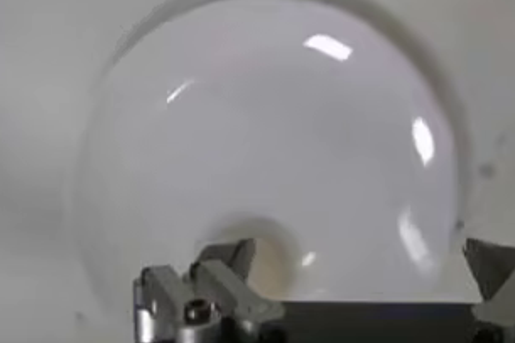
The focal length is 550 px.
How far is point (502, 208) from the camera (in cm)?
50.1
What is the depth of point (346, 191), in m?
0.476
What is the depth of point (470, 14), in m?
0.485
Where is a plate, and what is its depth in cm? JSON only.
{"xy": [264, 129], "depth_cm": 46.1}
